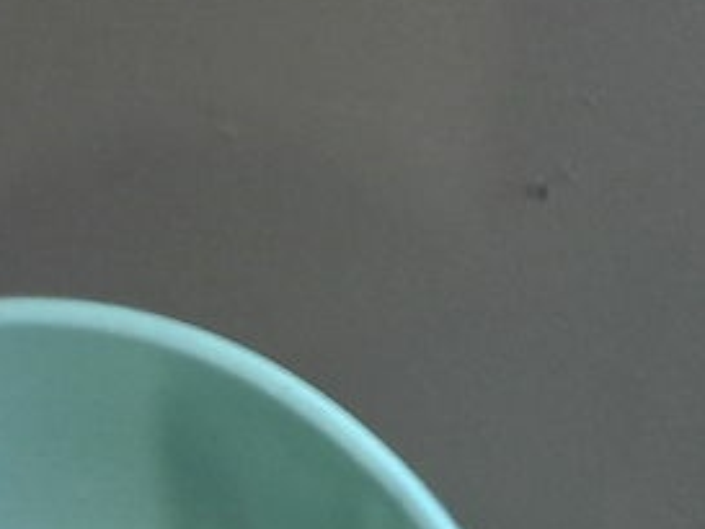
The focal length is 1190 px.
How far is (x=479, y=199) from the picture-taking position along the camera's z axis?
19.3 centimetres

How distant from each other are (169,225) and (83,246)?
0.050ft

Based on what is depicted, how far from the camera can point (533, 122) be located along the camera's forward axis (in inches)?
7.53

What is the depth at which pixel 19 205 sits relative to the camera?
214 mm

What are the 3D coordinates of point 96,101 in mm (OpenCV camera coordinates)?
(-43, -28, 212)

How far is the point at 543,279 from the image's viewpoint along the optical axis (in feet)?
0.620

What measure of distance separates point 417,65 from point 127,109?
5.1 centimetres

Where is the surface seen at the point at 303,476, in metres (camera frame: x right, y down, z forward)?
(-0.007, 0.032, 0.188)

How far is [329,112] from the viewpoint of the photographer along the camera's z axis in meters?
0.201

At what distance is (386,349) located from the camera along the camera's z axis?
195 mm

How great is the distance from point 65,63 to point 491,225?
80 millimetres

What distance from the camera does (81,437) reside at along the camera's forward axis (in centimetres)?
18.7

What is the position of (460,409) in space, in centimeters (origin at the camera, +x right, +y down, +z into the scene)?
(1.7, 2.3, 19.1)

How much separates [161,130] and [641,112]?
3.19 inches

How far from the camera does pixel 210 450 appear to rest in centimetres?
18.9

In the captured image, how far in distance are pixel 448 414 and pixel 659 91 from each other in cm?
6.2

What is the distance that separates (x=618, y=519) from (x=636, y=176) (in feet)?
0.177

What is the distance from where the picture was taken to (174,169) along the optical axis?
0.207m
